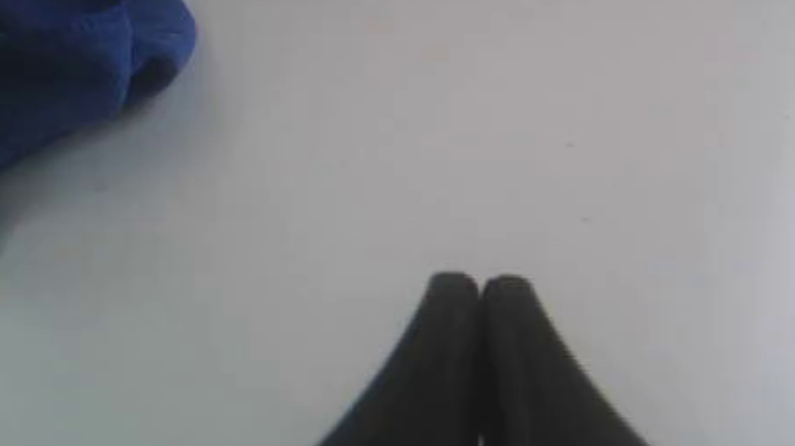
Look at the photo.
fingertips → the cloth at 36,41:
28.5 cm
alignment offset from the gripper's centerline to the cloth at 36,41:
16.7 cm to the left / 2.2 cm down
